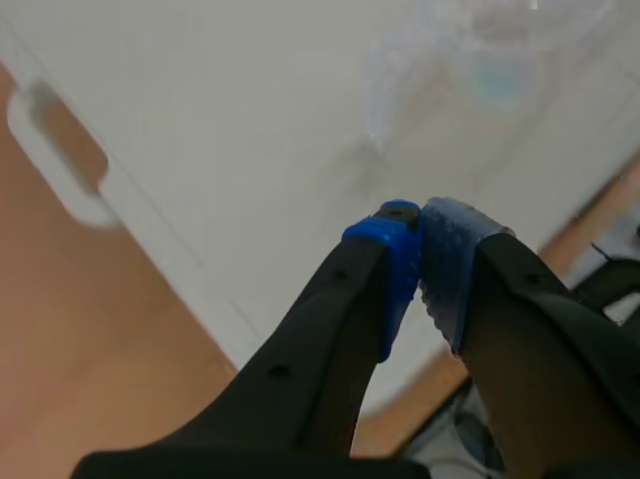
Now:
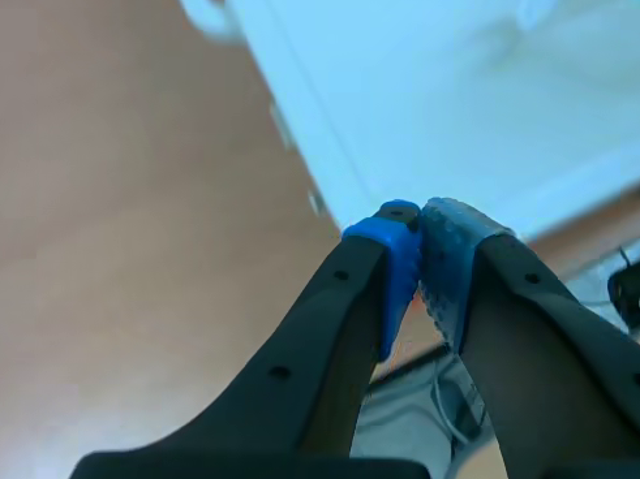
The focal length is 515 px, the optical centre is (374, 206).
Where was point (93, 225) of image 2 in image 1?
[58, 404]
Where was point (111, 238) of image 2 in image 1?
[79, 412]
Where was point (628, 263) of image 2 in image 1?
[575, 285]
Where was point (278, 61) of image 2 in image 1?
[160, 244]
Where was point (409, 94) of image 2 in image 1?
[288, 242]
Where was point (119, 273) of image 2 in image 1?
[95, 445]
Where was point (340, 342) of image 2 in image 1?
on the gripper
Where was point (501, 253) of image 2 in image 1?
on the gripper
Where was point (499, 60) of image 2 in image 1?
[363, 183]
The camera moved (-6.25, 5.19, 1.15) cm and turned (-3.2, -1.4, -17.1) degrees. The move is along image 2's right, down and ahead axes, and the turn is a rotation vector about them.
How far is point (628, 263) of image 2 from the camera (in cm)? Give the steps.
Same point in image 1: (575, 285)
Lens distortion: small
With the camera's turn undone = (575, 285) rotated by (3.2, 1.4, 17.1) degrees = (559, 314)
Disparity in x = 559 - 628 = -69 px
Pixels from centre = 559 - 374 = 185 px
Depth = (focal length · move right - pixels from centre · move ahead) / disparity = (515 · (-6.25) - 185 · 1.15) / (-69) = (-3218.75 - 212.75) / (-69) = -3431.5 / (-69) = 49.7 cm
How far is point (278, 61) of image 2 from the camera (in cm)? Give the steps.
Same point in image 1: (160, 244)
Lens distortion: small
With the camera's turn undone = (160, 244) rotated by (3.2, 1.4, 17.1) degrees = (177, 153)
Disparity in x = 177 - 278 = -101 px
Pixels from centre = 177 - 374 = -197 px
Depth = (focal length · move right - pixels from centre · move ahead) / disparity = (515 · (-6.25) - (-197) · 1.15) / (-101) = (-3218.75 - (-226.55)) / (-101) = -2992.2 / (-101) = 29.6 cm
